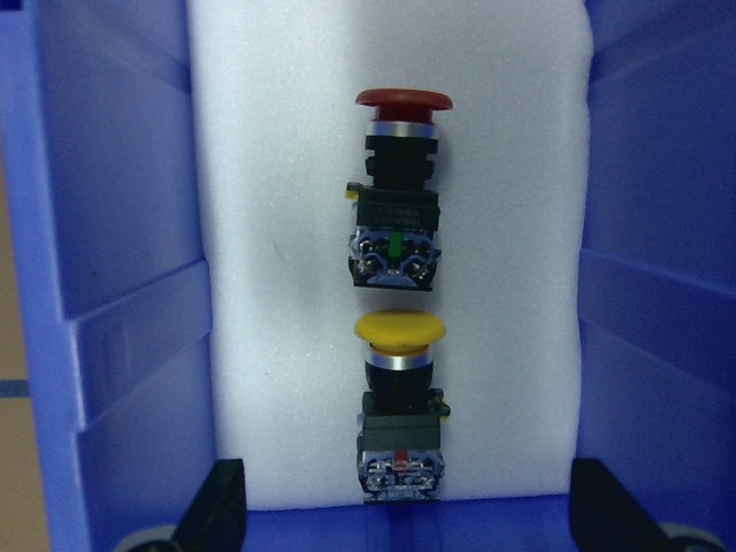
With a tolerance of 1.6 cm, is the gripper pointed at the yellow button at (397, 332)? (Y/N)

N.

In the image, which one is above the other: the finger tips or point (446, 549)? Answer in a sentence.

In the image, the finger tips are above point (446, 549).

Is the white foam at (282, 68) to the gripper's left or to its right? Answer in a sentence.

Relative to my fingers, the white foam at (282, 68) is on my left.

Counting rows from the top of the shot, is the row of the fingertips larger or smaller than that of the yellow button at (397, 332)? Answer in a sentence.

The row number is larger for the fingertips.

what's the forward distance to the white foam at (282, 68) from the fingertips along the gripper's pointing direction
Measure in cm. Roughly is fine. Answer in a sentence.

Along the tool axis, the white foam at (282, 68) sits beyond the tool tip by 8 cm.

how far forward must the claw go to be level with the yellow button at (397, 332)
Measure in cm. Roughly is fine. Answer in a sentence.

Moving straight along its axis, the tool tip reaches the level of the yellow button at (397, 332) after 6 cm.

